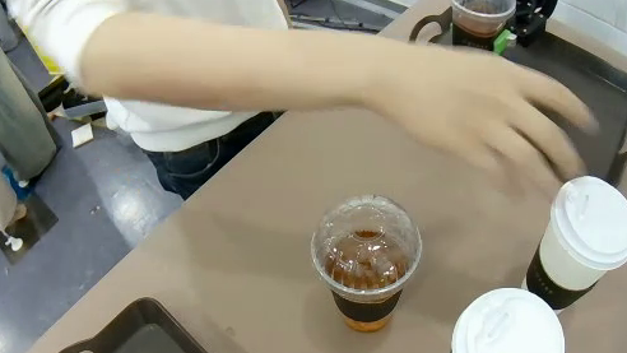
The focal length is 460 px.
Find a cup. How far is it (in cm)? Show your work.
Location: (366, 242)
Edges: (327, 285), (418, 233)
Size in the image = √((418 - 327)² + (285 - 233)²) = 105 px
True size ≈ 8.5 cm
Depth = focal length · true size / size in the image = 460 · 8.5 / 105 = 37.2 cm
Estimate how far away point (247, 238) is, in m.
0.581
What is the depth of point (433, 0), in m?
0.771
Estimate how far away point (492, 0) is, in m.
0.476
